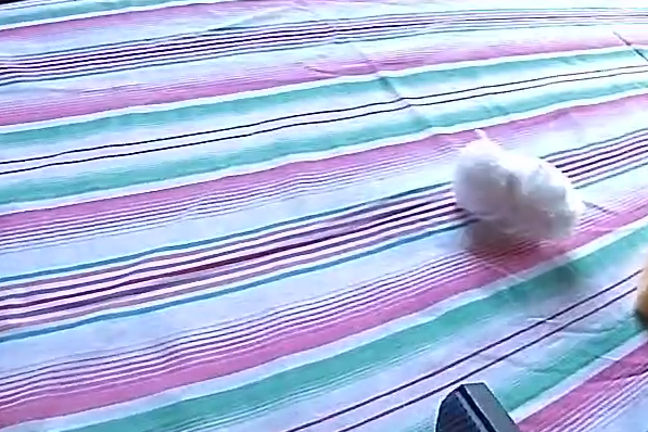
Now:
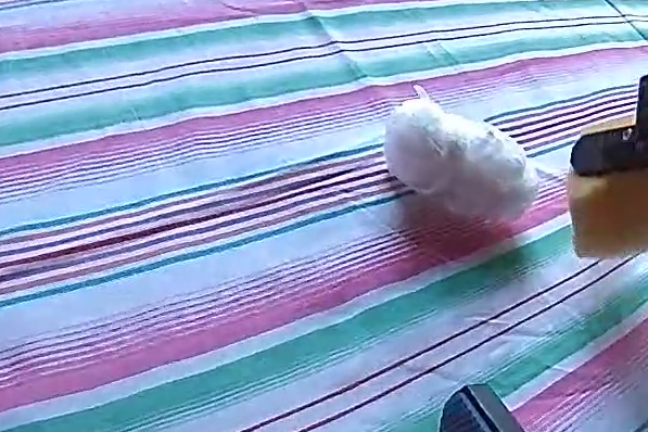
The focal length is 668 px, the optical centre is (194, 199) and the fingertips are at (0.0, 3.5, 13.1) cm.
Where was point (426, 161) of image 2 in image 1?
[489, 192]
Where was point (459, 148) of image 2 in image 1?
[516, 180]
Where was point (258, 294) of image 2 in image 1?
[359, 301]
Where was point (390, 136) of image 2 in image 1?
[458, 172]
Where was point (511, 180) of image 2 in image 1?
[557, 207]
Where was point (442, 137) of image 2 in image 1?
[502, 171]
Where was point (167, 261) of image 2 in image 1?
[284, 275]
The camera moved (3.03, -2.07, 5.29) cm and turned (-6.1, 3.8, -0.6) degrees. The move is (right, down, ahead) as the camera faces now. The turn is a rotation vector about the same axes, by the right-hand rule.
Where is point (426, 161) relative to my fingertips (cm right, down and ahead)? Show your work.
In image 1: (489, 192)
Lens distortion: significant, but it mostly cancels in the depth
Corrected for the turn = (489, 192) rotated by (6.1, -3.8, 0.6) degrees = (440, 124)
Parallax in y = 124 − 161 = -37 px
Pixels from centre = 124 − 199 = -75 px
Depth = (focal length × move down − pixels from centre × move ahead) ÷ parallax = (668 × (-2.07) − (-75) × 5.29) ÷ (-37) = (-1382.76 − (-396.75)) ÷ (-37) = -986.01 ÷ (-37) = 26.6 cm
Right of the camera ≈ 9.7 cm
Down from the camera ≈ -1.6 cm
From the fingertips = (right, down, depth) − fingertips = (9.7, -1.6, 26.6) − (0.0, 3.5, 13.1) = (9.7, -5.1, 13.5) cm
Is that point where the fingertips would close? no
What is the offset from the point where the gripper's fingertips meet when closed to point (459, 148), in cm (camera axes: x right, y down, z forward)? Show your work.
In image 1: (516, 180)
Lens distortion: significant, but it mostly cancels in the depth
Corrected for the turn = (516, 180) rotated by (6.1, -3.8, 0.6) degrees = (466, 113)
Parallax in y = 113 − 148 = -35 px
Pixels from centre = 113 − 199 = -86 px
Depth = (focal length × move down − pixels from centre × move ahead) ÷ parallax = (668 × (-2.07) − (-86) × 5.29) ÷ (-35) = (-1382.76 − (-454.94)) ÷ (-35) = -927.82 ÷ (-35) = 26.5 cm
Right of the camera ≈ 11.2 cm
Down from the camera ≈ -2.2 cm
From the fingertips = (right, down, depth) − fingertips = (11.2, -2.2, 26.5) − (0.0, 3.5, 13.1) = (11.2, -5.7, 13.4) cm
Is that point where the fingertips would close? no
